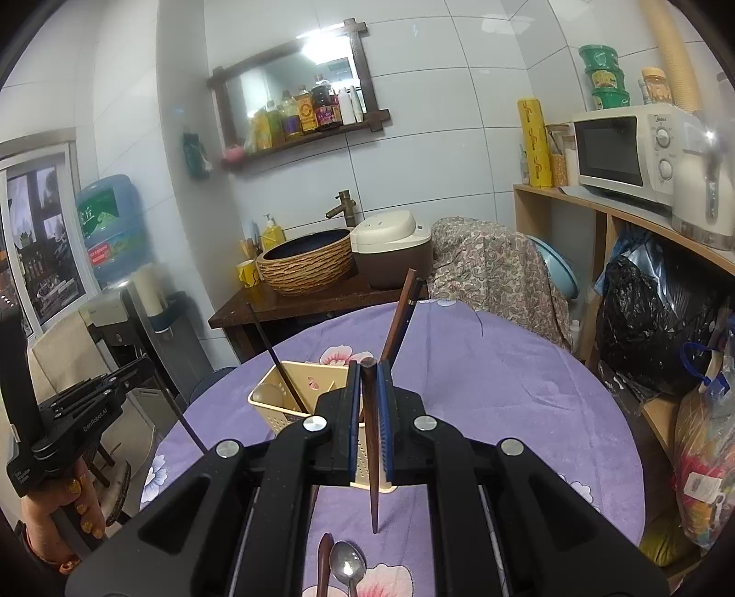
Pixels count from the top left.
the point at (481, 411) distance to camera (mm)	359
the point at (286, 122) distance to camera (mm)	965
the point at (403, 182) distance to camera (mm)	1127
the point at (443, 254) distance to camera (mm)	888
the point at (314, 188) distance to camera (mm)	1162
